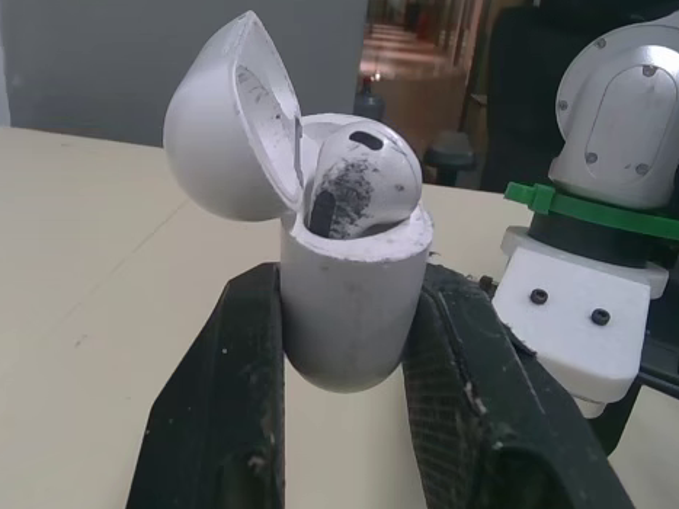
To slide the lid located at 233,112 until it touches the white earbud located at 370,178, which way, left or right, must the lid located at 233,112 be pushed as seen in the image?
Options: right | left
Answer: right
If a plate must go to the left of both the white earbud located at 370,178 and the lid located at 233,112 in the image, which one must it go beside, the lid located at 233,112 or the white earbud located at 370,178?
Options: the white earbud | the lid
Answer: the lid
